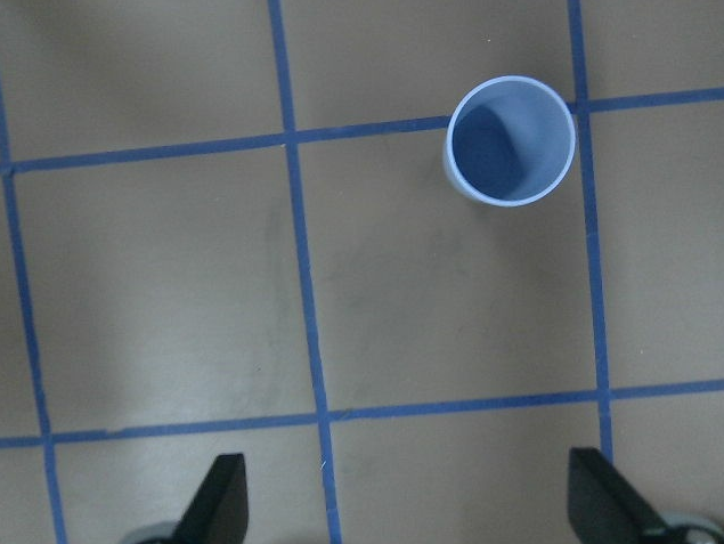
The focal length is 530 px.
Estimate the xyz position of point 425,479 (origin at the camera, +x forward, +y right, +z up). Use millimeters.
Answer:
(456, 55, -179)

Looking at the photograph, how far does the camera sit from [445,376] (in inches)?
17.59

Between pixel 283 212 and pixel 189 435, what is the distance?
8.25 inches

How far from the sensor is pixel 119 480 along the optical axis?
0.47m

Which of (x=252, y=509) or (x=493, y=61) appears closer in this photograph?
(x=493, y=61)

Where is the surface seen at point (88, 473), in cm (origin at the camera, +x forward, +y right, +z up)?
(46.8, -24.2, -17.8)

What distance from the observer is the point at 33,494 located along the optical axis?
1.549ft

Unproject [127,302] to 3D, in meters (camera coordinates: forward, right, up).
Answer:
(0.452, -0.200, -0.026)

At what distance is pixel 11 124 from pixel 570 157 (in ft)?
1.44

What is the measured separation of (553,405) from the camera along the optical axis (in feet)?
1.46

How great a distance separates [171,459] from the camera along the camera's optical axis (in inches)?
18.26

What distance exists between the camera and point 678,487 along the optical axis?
44.7cm

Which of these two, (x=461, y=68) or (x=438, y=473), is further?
(x=438, y=473)

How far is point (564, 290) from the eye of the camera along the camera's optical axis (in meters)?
0.44

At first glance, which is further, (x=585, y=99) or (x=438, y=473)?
(x=438, y=473)

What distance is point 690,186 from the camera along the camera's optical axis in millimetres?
424

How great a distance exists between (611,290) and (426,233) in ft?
0.52

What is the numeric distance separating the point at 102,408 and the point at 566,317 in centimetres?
40.4

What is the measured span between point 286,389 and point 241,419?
48mm

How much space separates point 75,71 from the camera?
436 mm

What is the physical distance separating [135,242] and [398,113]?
244 millimetres
